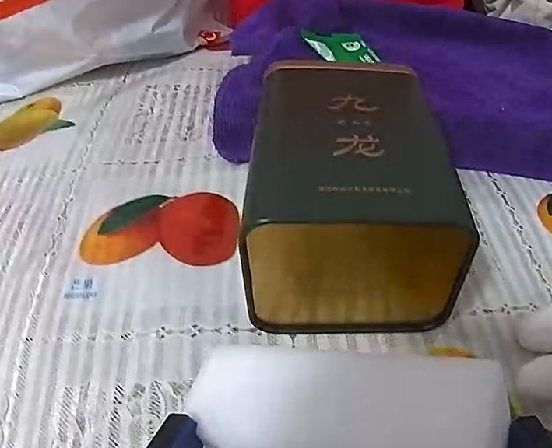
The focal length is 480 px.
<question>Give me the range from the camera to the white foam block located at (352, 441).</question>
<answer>~10 centimetres</answer>
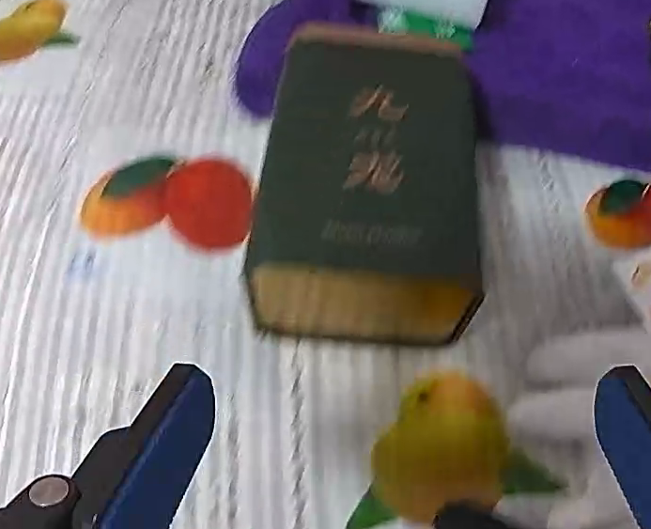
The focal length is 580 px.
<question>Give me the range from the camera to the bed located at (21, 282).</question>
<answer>~24 centimetres</answer>
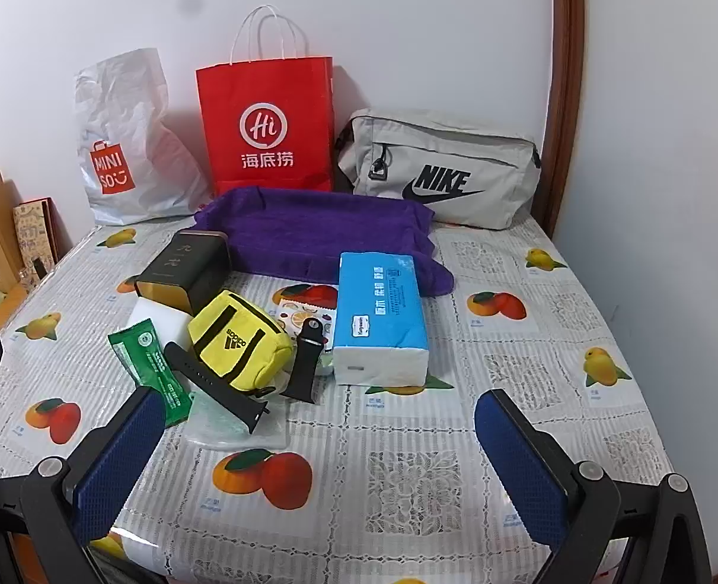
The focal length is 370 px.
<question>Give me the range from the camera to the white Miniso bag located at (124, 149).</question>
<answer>~49 centimetres</answer>
